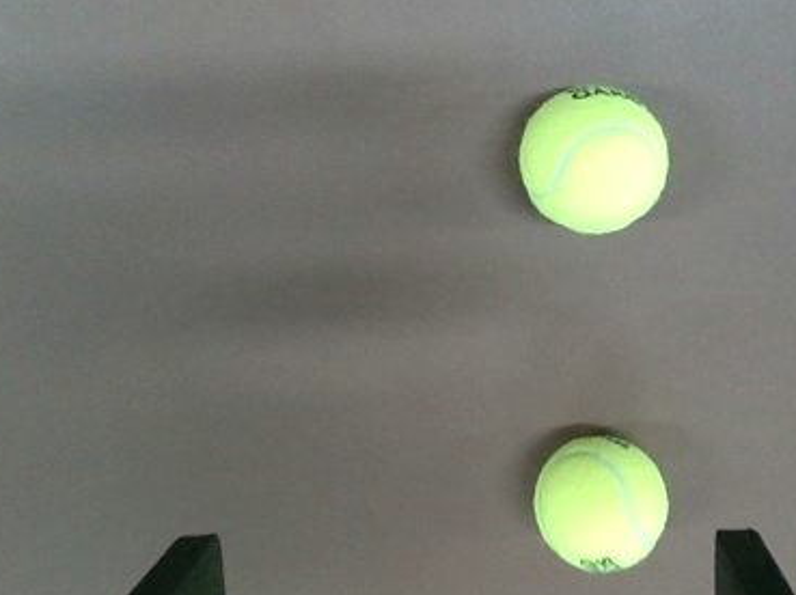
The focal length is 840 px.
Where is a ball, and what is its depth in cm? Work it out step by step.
Pixel: (594, 147)
Edge pixels: (520, 160), (667, 160)
Span in the image = 667 − 520 = 147 px
Real span ≈ 6.5 cm
Distance from the camera = focal length × real span ÷ span in the image = 840 × 6.5 ÷ 147 = 37.1 cm
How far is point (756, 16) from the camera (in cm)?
39.9
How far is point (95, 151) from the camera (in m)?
0.410
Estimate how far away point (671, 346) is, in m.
0.441
